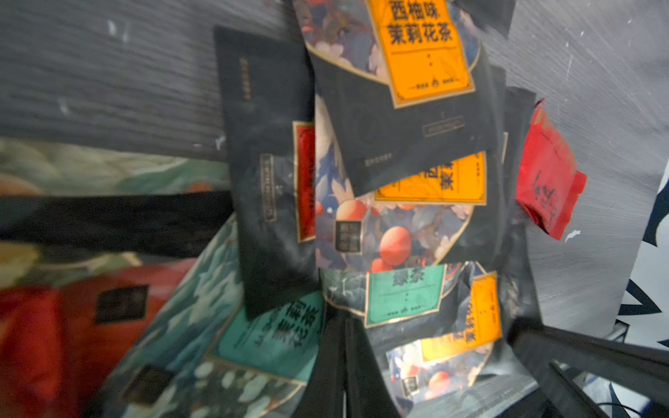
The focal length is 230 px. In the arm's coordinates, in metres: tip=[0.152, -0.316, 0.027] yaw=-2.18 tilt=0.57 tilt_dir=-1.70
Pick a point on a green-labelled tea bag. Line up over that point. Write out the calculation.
Green-labelled tea bag: pixel (404, 293)
Spot straight below the gripper: (323, 314)
Offset right in the image ≈ 0.022 m
Offset up in the image ≈ 0.017 m
Image right, in the arm's axes = (cos(yaw), sin(yaw)) = (cos(-2.18), sin(-2.18)) = (-0.572, -0.820)
Image up, in the arm's axes = (-sin(yaw), cos(yaw)) = (0.820, -0.572)
Move = offset right × image right + offset up × image up = 0.022 × (-0.572, -0.820) + 0.017 × (0.820, -0.572) = (0.001, -0.028) m
New position = tip + move = (0.152, -0.316) + (0.001, -0.028) = (0.153, -0.344) m
Length of the move = √(0.001² + (-0.028)²) = 0.028 m
Lined up before moving (within 0.02 m)? 0.028 ≥ 0.02, so no
